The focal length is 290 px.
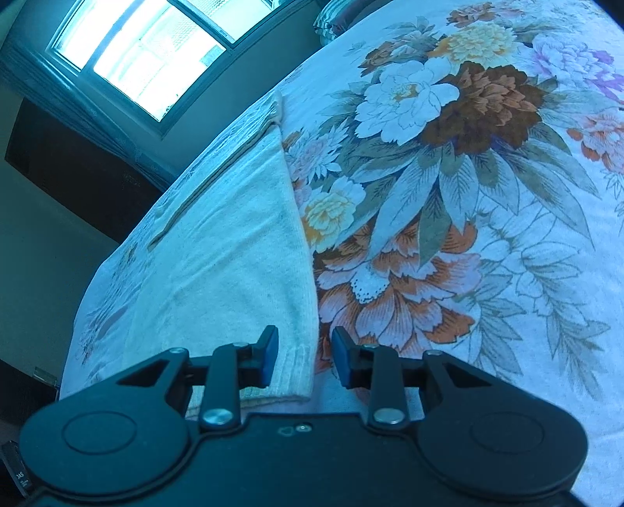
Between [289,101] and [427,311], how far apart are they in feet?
1.493

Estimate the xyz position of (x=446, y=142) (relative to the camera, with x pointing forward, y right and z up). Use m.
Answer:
(0.186, 0.104, 0.092)

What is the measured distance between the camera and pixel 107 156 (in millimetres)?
1893

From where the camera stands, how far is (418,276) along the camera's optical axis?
15.6cm

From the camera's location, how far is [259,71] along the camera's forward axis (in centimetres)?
175.7

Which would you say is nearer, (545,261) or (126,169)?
(545,261)

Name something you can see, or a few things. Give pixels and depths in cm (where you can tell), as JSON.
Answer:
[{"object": "window", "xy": [148, 51]}, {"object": "sweater", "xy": [218, 254], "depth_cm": 32.4}]

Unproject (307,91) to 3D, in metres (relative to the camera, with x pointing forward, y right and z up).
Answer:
(0.428, 0.001, 0.293)

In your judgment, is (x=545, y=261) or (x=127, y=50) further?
(x=127, y=50)

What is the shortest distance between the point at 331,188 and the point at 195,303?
18.8 cm

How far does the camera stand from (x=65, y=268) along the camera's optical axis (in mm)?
1961

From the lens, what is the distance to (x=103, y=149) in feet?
5.680

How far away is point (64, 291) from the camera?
1.871m

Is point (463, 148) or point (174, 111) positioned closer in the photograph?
point (463, 148)

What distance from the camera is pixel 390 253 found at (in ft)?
0.579

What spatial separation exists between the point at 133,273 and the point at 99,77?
2136mm

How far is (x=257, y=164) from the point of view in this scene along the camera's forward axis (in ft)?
1.230

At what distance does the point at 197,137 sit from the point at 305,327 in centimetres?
229.2
